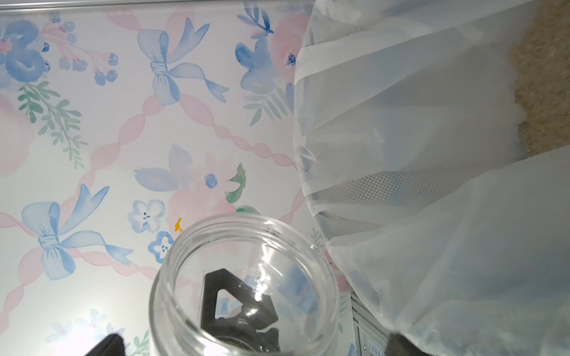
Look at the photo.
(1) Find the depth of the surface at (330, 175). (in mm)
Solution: It's about 273 mm away.
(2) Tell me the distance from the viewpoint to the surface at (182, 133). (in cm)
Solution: Looks like 57.9 cm.
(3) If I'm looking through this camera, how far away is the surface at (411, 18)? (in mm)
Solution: 228 mm from the camera.
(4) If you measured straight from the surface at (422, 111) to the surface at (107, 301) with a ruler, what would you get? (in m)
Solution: That's roughly 0.626 m.
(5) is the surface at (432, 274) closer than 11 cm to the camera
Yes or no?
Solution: No.
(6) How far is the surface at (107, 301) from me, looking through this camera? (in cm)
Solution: The camera is 51.7 cm from the surface at (107, 301).
